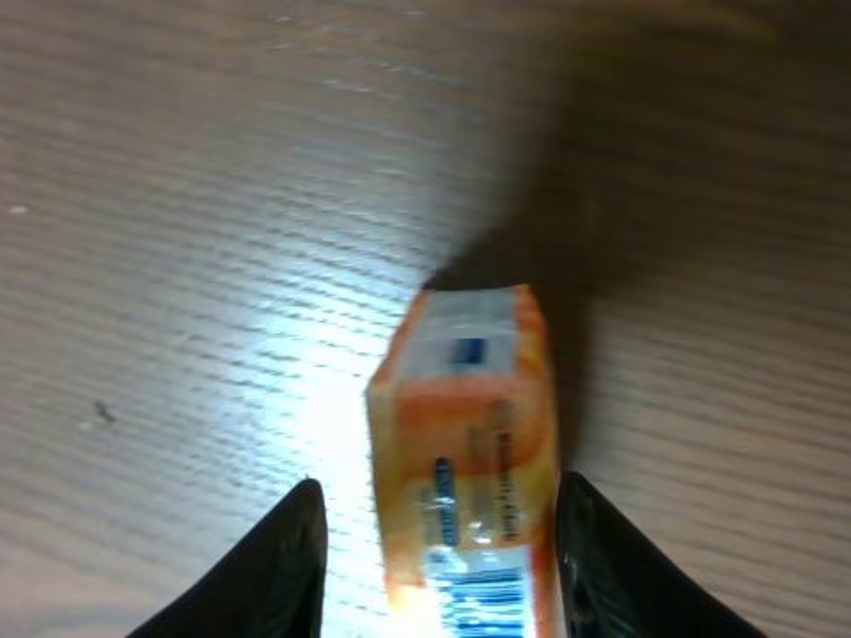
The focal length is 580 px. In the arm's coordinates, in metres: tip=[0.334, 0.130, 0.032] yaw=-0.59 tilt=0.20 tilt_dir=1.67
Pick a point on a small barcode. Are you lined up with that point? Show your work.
Small barcode: pixel (481, 594)
Going straight down, the gripper lands at: (429, 527)
Error right in the image ≈ 0.009 m
Error up in the image ≈ -0.003 m
Image right, in the arm's axes = (cos(yaw), sin(yaw)) = (cos(-0.59), sin(-0.59)) = (0.831, -0.556)
Image up, in the arm's axes = (-sin(yaw), cos(yaw)) = (0.556, 0.831)
Move = error right × image right + error up × image up = 0.009 × (0.831, -0.556) + (-0.003) × (0.556, 0.831) = (0.006, -0.007) m
New position = tip + move = (0.334, 0.130) + (0.006, -0.007) = (0.340, 0.123) m
Length of the move = √(0.006² + (-0.007)²) = 0.009 m
Lined up (within 0.02 m)? 0.009 < 0.02, so yes
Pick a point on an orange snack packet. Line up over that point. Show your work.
Orange snack packet: pixel (461, 390)
Going straight down, the gripper lands at: (429, 527)
Error right in the image ≈ 0.005 m
Error up in the image ≈ 0.026 m
Image right, in the arm's axes = (cos(yaw), sin(yaw)) = (cos(-0.59), sin(-0.59)) = (0.831, -0.556)
Image up, in the arm's axes = (-sin(yaw), cos(yaw)) = (0.556, 0.831)
Move = error right × image right + error up × image up = 0.005 × (0.831, -0.556) + 0.026 × (0.556, 0.831) = (0.019, 0.019) m
New position = tip + move = (0.334, 0.130) + (0.019, 0.019) = (0.353, 0.149) m
Length of the move = √(0.019² + 0.019²) = 0.027 m
Lined up to begin with (within 0.02 m)? 0.027 ≥ 0.02, so no
